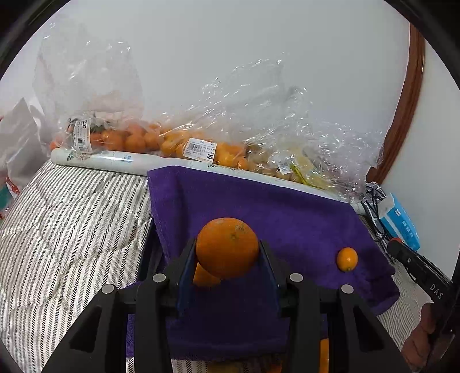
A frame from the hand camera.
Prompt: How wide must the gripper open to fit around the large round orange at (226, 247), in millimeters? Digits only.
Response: 40

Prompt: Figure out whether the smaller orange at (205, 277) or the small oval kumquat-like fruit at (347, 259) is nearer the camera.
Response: smaller orange

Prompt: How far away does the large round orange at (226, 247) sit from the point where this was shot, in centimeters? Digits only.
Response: 10.3

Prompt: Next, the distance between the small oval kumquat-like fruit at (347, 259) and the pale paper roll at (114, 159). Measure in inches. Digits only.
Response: 14.2

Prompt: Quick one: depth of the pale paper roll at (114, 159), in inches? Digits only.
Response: 8.7

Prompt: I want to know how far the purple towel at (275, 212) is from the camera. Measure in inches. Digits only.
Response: 10.0

